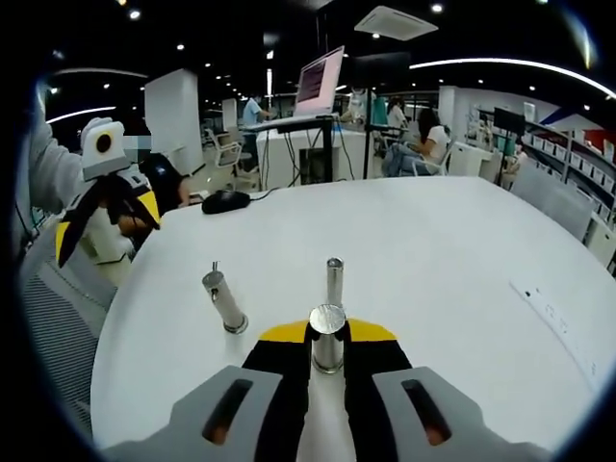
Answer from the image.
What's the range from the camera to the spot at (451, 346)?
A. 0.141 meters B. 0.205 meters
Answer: A
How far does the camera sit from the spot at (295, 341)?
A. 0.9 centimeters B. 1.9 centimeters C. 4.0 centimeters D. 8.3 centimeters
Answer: D
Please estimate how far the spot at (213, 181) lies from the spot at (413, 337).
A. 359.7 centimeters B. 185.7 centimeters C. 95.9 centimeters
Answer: A
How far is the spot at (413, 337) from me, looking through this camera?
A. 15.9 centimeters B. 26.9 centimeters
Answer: A
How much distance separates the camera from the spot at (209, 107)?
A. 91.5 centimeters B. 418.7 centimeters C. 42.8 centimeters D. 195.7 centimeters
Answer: B
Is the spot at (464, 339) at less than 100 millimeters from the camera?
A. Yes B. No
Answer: B
